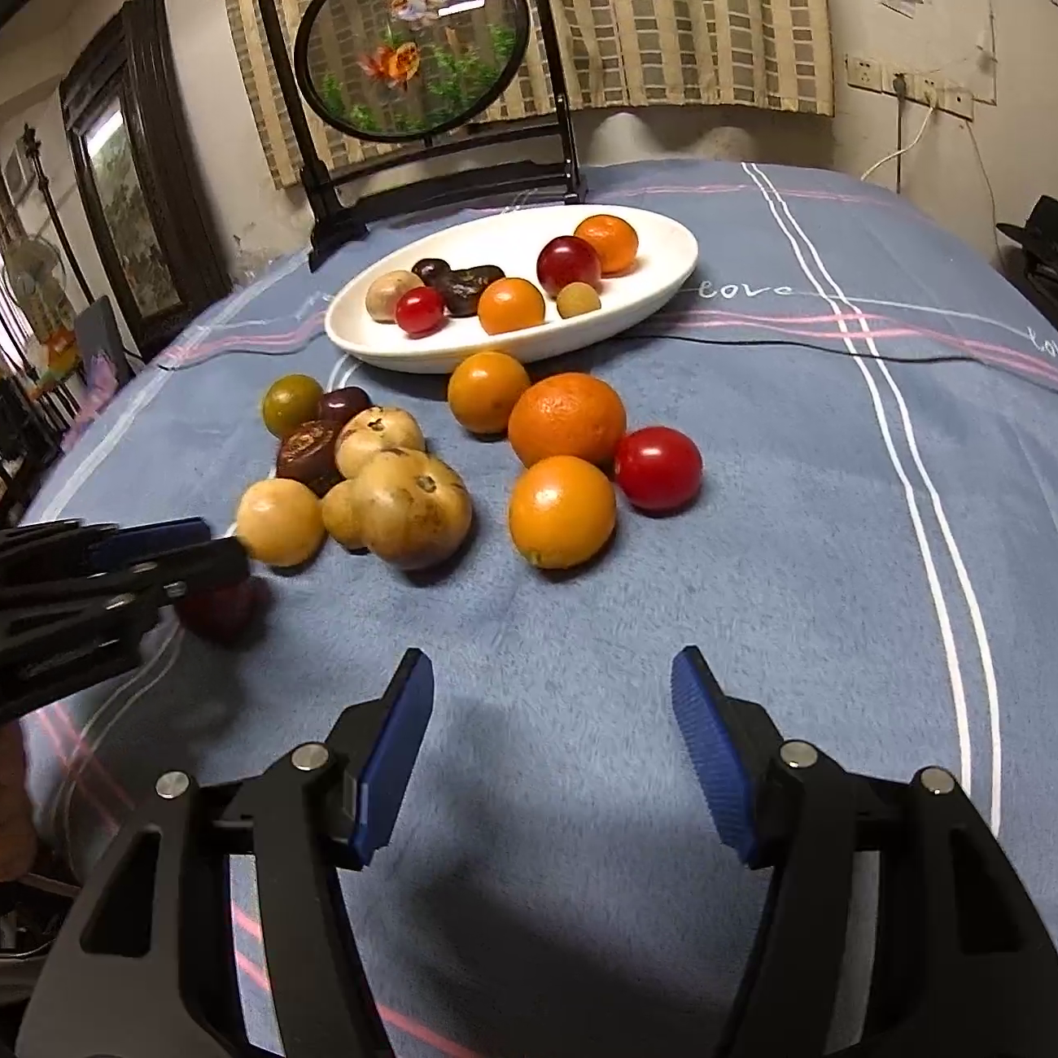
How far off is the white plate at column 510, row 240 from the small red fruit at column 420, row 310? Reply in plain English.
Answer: roughly 15.2 cm
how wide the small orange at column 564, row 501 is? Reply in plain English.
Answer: Maybe 3.4 cm.
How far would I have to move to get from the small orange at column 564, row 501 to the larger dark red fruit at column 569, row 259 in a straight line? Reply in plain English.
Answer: Around 19.8 cm.
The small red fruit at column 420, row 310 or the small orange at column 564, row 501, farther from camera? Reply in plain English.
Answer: My answer is the small red fruit.
